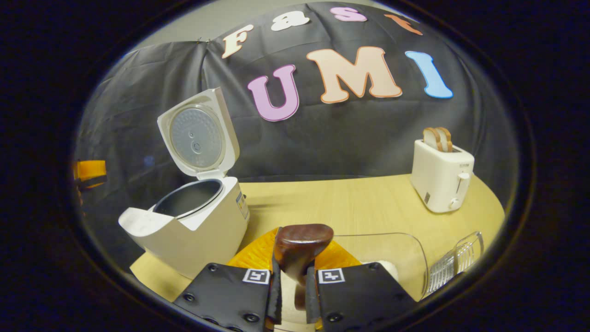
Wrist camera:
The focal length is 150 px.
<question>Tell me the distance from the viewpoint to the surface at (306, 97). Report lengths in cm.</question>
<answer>58.2 centimetres.</answer>
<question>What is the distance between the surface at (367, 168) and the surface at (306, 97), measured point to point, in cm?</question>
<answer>45.0 centimetres.</answer>
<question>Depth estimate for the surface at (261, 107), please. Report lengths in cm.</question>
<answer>68.1 centimetres.</answer>
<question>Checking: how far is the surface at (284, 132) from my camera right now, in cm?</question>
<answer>68.8 centimetres.</answer>
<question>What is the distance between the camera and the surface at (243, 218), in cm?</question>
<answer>31.2 centimetres.</answer>
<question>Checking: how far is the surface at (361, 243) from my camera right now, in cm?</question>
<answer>25.4 centimetres.</answer>
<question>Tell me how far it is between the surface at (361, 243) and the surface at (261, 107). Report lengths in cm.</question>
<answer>75.1 centimetres.</answer>
